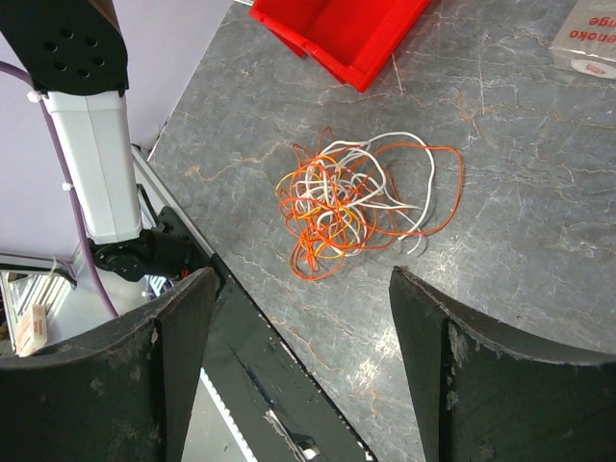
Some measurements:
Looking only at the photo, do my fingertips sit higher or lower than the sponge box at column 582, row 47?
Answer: lower
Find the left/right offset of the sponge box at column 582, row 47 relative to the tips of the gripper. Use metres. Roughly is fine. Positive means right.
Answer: +0.21
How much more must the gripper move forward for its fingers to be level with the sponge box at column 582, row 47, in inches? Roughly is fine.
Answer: 8
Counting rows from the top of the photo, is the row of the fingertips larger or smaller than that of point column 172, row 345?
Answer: smaller
